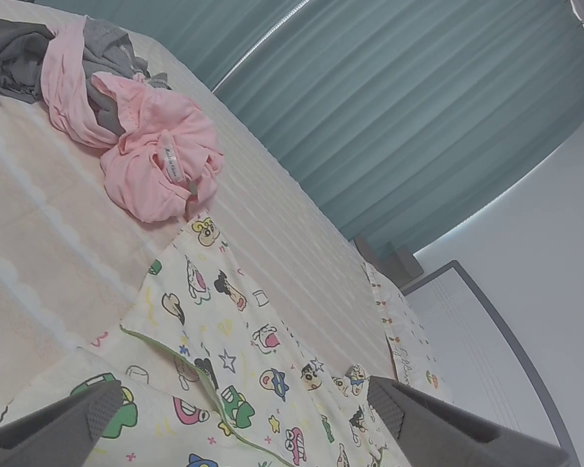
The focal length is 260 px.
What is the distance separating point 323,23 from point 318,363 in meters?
1.569

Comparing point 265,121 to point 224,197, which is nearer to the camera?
point 224,197

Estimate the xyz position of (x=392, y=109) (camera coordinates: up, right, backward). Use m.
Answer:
(0.702, 0.587, -1.395)

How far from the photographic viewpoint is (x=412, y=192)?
161.7 centimetres

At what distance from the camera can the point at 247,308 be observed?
342mm

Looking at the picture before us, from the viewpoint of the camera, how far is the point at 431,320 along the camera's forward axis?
1.242m

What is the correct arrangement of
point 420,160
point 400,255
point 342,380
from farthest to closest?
point 400,255 → point 420,160 → point 342,380

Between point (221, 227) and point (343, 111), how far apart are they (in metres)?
1.255

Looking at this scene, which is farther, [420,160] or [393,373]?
[420,160]

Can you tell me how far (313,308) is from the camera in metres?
0.545

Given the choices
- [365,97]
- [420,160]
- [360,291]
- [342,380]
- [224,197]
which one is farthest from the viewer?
[420,160]

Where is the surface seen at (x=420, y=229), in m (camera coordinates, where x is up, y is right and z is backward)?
(0.034, 0.885, -1.730)

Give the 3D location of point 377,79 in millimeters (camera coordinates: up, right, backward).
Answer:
(849, 494, -1328)

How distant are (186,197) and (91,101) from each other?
0.605 feet

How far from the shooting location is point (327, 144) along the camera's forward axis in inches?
58.91

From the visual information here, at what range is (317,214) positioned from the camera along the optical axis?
3.904ft

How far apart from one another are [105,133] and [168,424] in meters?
0.332

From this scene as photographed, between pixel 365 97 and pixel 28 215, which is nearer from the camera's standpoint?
pixel 28 215

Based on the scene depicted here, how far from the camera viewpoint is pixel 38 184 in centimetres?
18.8

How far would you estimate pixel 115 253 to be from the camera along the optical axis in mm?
232

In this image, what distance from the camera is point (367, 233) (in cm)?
178.9

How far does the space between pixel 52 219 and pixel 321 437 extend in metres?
0.422

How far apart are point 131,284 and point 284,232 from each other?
1.587ft
